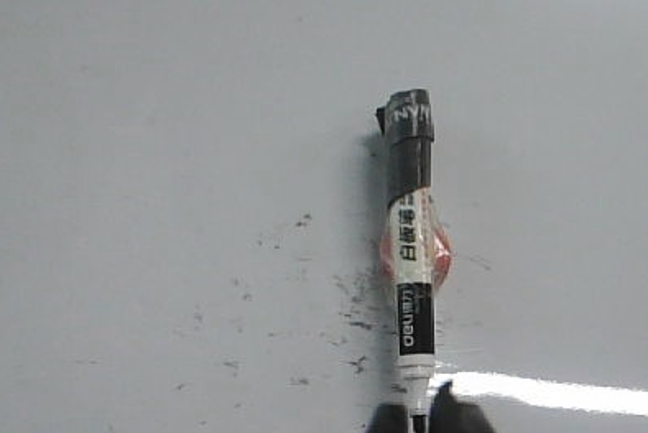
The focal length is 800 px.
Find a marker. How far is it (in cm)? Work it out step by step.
Pixel: (415, 247)
Edges: (393, 94), (432, 376)
Span in the image = sqrt((432 - 393)^2 + (376 - 94)^2) = 285 px
Physical span: about 11.4 cm
Distance = focal length * physical span / span in the image = 800 * 11.4 / 285 = 32.0 cm
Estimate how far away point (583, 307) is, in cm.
34.3
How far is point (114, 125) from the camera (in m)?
0.34
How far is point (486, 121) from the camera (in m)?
0.35
